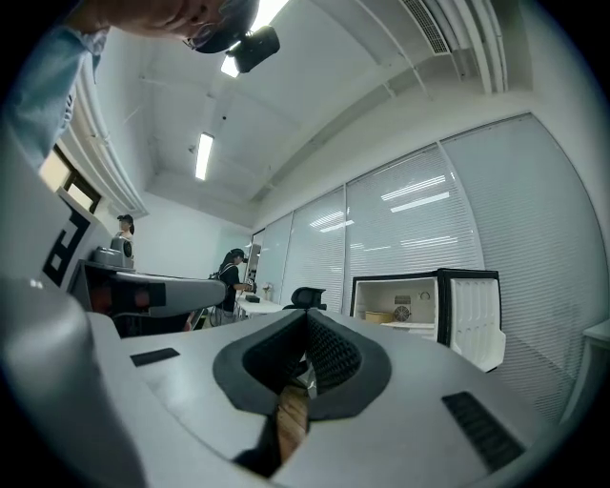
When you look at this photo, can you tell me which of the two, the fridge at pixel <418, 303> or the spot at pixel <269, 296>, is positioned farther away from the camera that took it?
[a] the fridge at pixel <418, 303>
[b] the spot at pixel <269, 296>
b
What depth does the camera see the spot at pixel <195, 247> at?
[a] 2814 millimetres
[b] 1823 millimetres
a
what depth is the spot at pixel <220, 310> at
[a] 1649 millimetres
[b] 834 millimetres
a
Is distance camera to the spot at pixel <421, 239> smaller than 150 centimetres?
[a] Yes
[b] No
a
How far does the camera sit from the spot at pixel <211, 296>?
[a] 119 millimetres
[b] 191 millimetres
a
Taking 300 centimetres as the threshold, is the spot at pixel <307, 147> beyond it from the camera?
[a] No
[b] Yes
a
